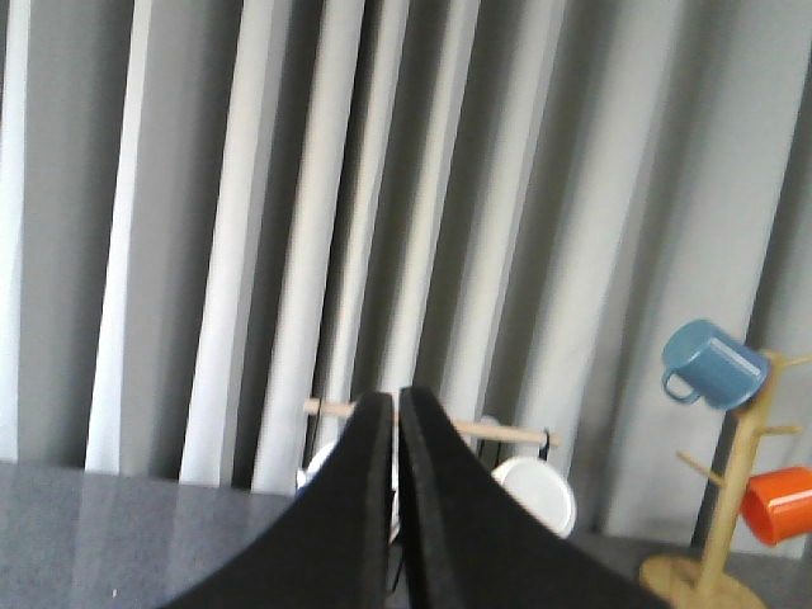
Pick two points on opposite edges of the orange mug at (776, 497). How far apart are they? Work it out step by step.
Physical size ~ 7.0 cm
Edges: (776, 471), (776, 542)
Apparent size = 542 - 471 = 71 px
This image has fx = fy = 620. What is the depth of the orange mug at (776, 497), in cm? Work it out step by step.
Distance from the camera = focal length * physical size / apparent size = 620 * 7.0 / 71 = 61.1 cm
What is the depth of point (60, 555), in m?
0.57
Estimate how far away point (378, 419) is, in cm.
10.4
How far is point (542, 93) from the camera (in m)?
0.64
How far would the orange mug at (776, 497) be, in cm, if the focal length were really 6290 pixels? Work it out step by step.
Distance from the camera = focal length * physical size / apparent size = 6290 * 7.0 / 71 = 620.1 cm
